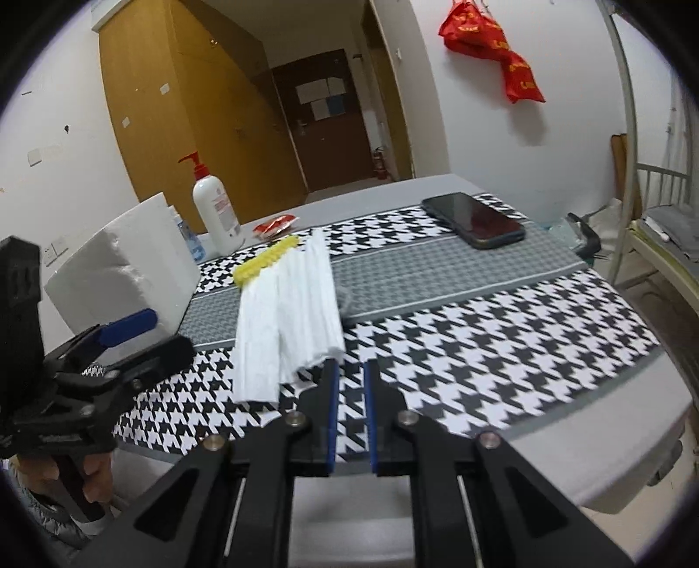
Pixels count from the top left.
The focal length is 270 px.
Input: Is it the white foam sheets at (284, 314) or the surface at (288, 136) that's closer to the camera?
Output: The white foam sheets at (284, 314) sits closer.
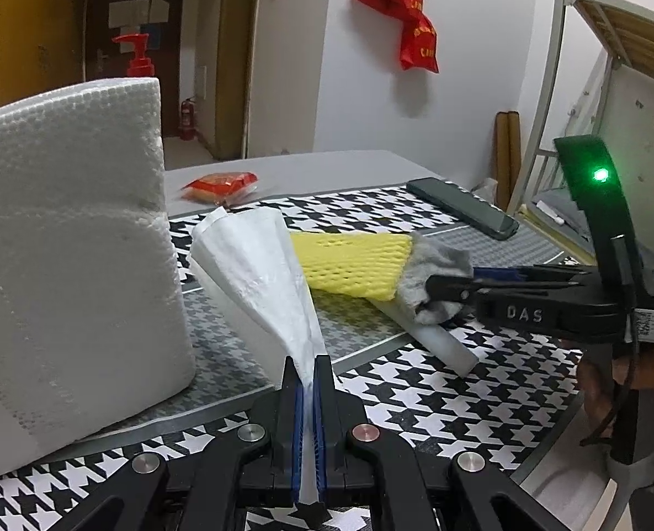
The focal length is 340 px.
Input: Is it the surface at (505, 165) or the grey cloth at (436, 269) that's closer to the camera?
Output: The grey cloth at (436, 269) sits closer.
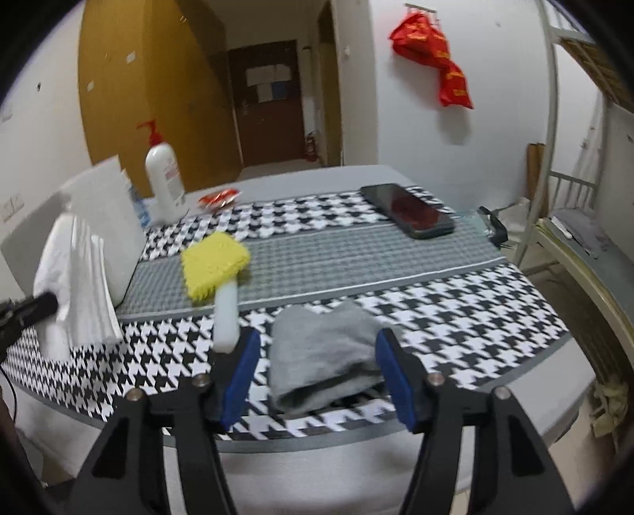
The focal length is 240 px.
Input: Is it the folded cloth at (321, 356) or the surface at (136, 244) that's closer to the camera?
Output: The folded cloth at (321, 356) sits closer.
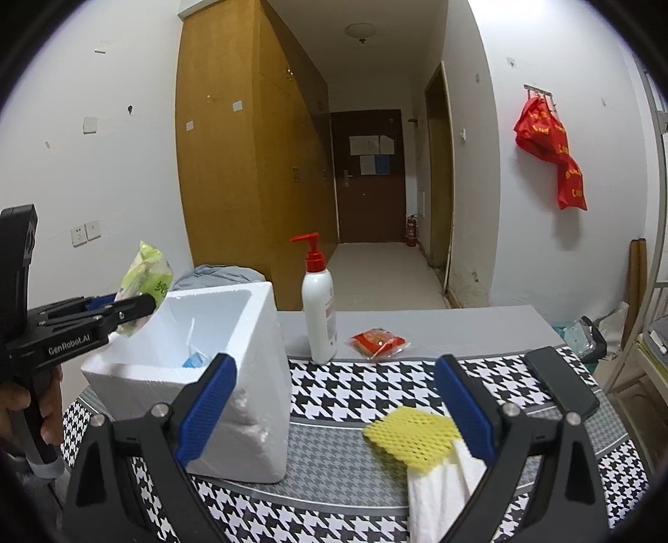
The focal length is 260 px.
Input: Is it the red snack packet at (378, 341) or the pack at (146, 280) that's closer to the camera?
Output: The pack sits closer.
